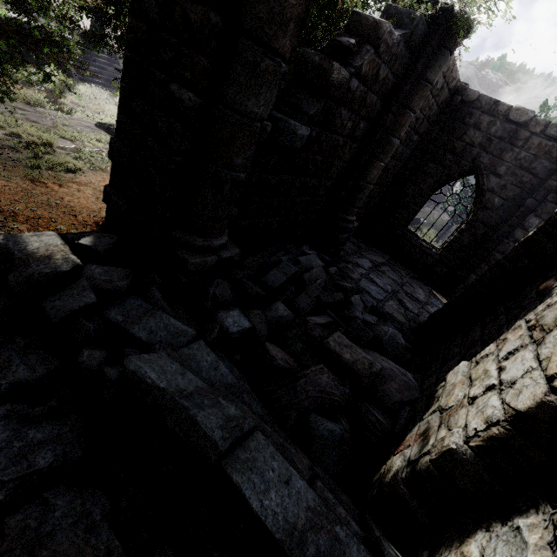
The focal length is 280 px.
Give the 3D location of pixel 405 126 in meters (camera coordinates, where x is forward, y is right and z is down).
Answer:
(6.84, 3.11, -3.73)

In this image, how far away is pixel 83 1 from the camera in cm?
467

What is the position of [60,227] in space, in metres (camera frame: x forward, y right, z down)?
(6.05, -4.73, -1.11)

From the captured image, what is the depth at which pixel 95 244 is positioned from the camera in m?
3.66

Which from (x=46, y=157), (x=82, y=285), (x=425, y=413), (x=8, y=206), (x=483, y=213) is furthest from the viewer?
(x=483, y=213)

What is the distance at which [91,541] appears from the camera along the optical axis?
2.24 meters

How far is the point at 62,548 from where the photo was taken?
2.15m

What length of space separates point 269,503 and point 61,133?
12227 millimetres

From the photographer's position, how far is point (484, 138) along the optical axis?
938 centimetres

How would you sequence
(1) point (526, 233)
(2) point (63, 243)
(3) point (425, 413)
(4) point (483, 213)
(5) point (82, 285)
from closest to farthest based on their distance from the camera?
1. (3) point (425, 413)
2. (5) point (82, 285)
3. (2) point (63, 243)
4. (1) point (526, 233)
5. (4) point (483, 213)

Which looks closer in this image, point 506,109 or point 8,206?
point 8,206

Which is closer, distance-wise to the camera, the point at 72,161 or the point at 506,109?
the point at 72,161

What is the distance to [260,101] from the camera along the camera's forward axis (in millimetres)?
3033

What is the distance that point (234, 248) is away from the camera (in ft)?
14.3

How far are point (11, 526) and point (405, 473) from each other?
123 inches

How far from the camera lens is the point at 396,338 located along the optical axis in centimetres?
512

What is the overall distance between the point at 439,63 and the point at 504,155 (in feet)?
16.3

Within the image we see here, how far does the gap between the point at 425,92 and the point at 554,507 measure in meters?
7.67

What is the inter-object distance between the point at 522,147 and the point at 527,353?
10.1 metres

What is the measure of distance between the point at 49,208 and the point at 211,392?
678cm

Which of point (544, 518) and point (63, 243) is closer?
point (544, 518)

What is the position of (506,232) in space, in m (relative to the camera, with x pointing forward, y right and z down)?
(9.34, 7.66, -1.53)

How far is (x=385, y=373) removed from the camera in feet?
13.5
